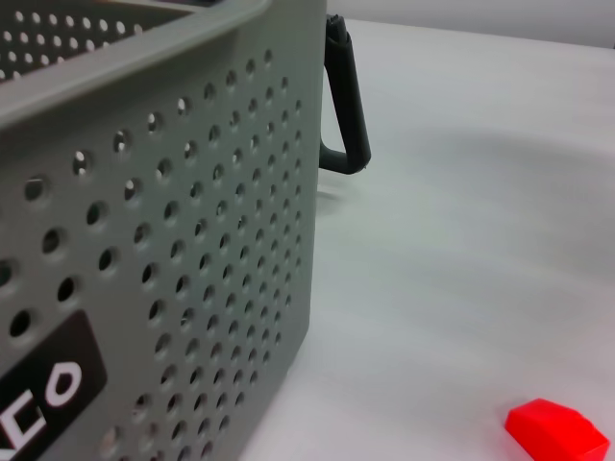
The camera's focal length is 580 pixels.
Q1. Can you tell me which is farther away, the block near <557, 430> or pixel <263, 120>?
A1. block near <557, 430>

